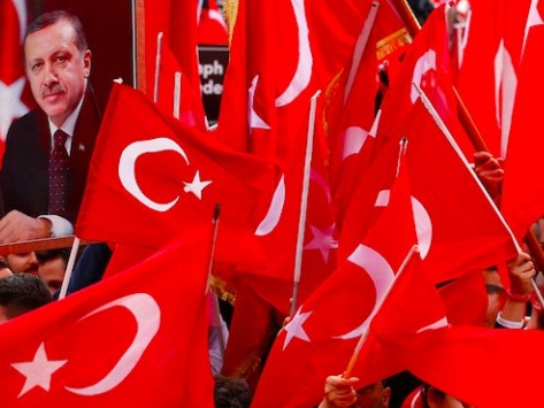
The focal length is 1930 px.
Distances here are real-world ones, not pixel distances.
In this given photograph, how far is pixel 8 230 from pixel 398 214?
5.72 ft

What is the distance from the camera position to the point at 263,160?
274 inches

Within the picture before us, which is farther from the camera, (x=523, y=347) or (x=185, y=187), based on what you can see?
(x=185, y=187)

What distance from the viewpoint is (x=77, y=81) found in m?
7.04

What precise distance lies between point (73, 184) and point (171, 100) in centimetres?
80

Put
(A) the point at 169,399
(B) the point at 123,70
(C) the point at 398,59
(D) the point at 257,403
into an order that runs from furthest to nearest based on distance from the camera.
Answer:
(C) the point at 398,59, (B) the point at 123,70, (D) the point at 257,403, (A) the point at 169,399

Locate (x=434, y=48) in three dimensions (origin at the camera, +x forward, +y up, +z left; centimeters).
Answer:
(705, 57, -59)

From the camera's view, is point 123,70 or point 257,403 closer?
point 257,403

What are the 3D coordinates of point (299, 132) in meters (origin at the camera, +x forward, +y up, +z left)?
(7.20, 0.27, -0.10)

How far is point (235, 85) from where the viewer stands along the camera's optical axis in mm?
7408

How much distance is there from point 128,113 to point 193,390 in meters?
1.76

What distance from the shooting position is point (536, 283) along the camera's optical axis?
328 inches

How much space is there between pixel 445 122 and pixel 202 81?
99.0 inches

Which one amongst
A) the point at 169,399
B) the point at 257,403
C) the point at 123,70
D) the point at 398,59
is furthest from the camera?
the point at 398,59

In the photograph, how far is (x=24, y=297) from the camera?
6533mm

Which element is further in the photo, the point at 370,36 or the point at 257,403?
the point at 370,36

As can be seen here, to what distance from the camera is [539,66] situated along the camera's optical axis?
23.0 feet

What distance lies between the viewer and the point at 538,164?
6854 millimetres

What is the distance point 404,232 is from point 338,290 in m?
0.28

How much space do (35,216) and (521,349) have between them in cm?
224

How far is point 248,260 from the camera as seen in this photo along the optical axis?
22.3 ft

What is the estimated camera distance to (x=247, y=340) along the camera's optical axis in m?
7.19

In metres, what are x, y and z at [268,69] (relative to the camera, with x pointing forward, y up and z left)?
(7.42, 0.52, 0.01)
